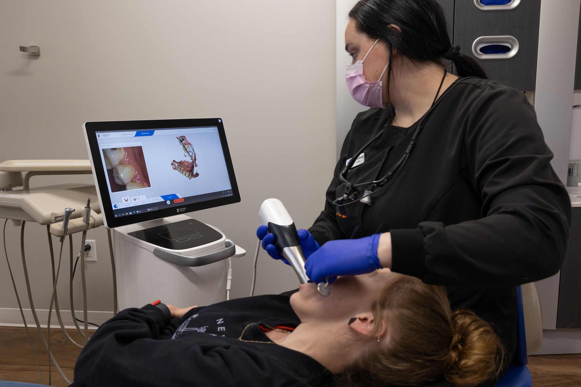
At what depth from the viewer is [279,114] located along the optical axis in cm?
209

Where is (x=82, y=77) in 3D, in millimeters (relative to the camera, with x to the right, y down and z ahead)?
(-1052, -587, 2127)

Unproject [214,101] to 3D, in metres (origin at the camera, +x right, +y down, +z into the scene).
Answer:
(-0.38, -0.46, 2.10)

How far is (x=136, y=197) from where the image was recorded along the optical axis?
4.27 ft

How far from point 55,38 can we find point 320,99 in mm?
1361

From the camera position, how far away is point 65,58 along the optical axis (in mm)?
2117

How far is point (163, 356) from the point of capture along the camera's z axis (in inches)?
31.2

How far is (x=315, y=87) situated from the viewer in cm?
206

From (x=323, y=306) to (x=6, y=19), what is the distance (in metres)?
2.22

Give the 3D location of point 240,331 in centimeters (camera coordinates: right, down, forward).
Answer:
(-11, 31, 96)

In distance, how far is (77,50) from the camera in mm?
2104

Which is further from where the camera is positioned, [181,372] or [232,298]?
[232,298]

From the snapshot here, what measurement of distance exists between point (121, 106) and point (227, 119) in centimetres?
55

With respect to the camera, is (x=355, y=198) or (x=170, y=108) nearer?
(x=355, y=198)

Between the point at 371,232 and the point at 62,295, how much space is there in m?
2.00

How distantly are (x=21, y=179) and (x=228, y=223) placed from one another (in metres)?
0.95

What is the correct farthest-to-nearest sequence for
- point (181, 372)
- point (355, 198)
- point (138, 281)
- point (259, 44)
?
point (259, 44)
point (138, 281)
point (355, 198)
point (181, 372)

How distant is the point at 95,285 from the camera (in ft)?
7.53

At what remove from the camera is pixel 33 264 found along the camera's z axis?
232 cm

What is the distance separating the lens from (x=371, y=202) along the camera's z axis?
105 centimetres

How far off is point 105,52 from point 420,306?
6.45 ft

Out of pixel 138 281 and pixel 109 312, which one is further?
pixel 109 312

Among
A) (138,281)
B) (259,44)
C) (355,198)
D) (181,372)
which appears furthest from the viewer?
(259,44)
